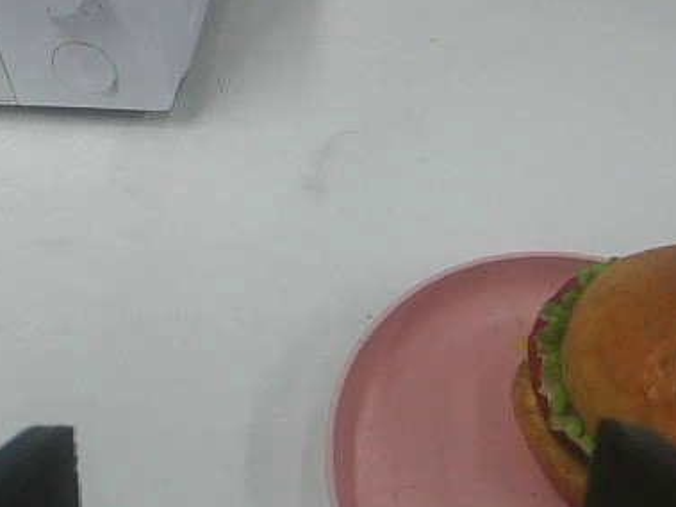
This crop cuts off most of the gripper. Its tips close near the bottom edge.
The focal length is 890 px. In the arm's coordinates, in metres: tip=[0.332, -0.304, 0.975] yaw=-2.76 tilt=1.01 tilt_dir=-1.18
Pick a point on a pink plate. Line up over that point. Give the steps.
Pink plate: at (437, 490)
Spot straight below the gripper: below the image
Offset right in the image ≈ 0.050 m
Offset up in the image ≈ 0.102 m
Image right, in the arm's axes = (cos(yaw), sin(yaw)) = (cos(-2.76), sin(-2.76)) = (-0.928, -0.372)
Image up, in the arm's axes = (-sin(yaw), cos(yaw)) = (0.372, -0.928)
Move = offset right × image right + offset up × image up = 0.050 × (-0.928, -0.372) + 0.102 × (0.372, -0.928) = (-0.008, -0.113) m
Target = tip + move = (0.332, -0.304) + (-0.008, -0.113) = (0.324, -0.417) m
Distance to move = √((-0.008)² + (-0.113)²) = 0.113 m
Lined up before moving (within 0.02 m)? 0.113 ≥ 0.02, so no
